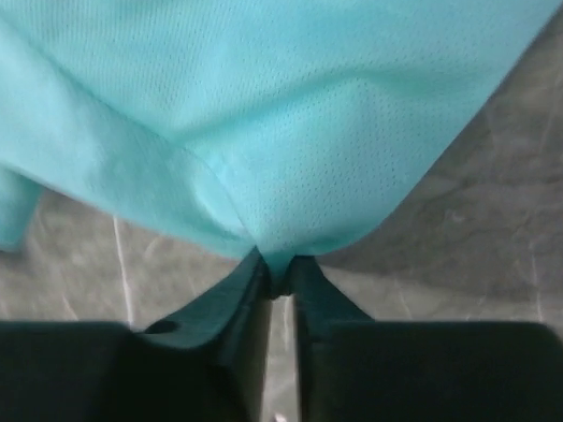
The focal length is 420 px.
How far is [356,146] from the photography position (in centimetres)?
11.3

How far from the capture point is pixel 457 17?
95 mm

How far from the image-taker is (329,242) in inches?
5.10

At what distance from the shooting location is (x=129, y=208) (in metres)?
0.14

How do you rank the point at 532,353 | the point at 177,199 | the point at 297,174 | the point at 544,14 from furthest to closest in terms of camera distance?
the point at 177,199
the point at 297,174
the point at 544,14
the point at 532,353

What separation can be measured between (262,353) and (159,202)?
6.0 cm

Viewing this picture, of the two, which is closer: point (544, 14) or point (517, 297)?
point (544, 14)

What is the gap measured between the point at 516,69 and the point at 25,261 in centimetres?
22.0

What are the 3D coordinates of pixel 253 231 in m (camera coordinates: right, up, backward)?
(-0.009, -0.006, -0.130)

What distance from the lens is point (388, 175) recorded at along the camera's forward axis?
118 millimetres

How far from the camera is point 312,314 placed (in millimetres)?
83

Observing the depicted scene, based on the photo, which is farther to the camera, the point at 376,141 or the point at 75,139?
the point at 75,139

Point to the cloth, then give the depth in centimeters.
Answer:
[268, 83], 11.6 centimeters

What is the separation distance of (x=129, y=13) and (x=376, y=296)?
0.12m

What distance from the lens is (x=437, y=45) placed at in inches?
3.87

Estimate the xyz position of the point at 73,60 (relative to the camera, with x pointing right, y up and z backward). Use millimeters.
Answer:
(-64, 47, -131)

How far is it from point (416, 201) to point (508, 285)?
41 millimetres

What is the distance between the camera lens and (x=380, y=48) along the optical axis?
0.336 feet
